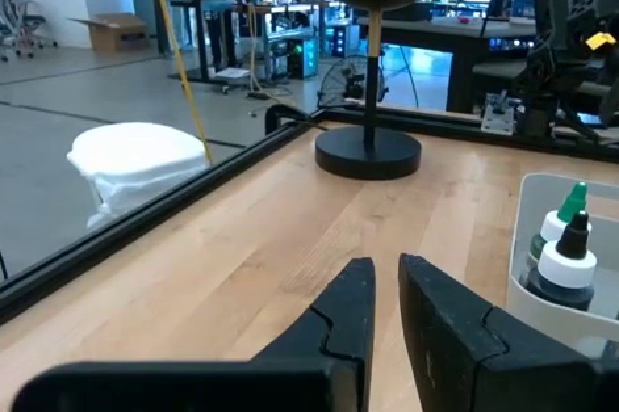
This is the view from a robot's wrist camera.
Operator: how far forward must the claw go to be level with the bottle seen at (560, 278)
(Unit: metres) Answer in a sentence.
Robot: The axial distance from the jaws to the bottle seen at (560, 278) is 0.106 m.
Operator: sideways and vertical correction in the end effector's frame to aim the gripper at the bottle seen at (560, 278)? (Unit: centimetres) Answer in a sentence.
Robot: Move the gripper 10.8 cm to the right and 6.8 cm down.
